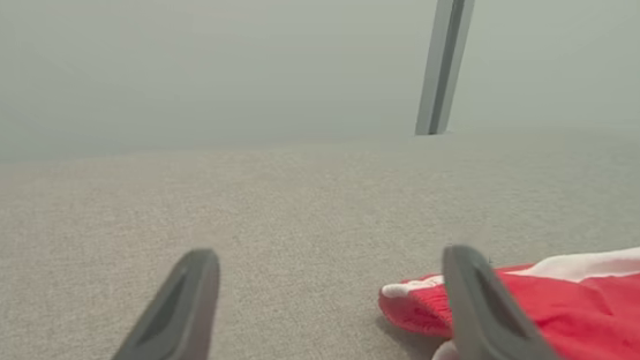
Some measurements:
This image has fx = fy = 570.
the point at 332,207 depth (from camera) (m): 0.384
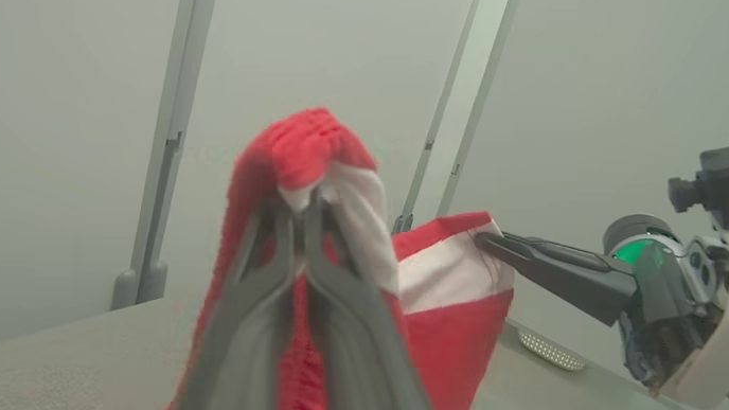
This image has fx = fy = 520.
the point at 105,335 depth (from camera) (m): 0.535
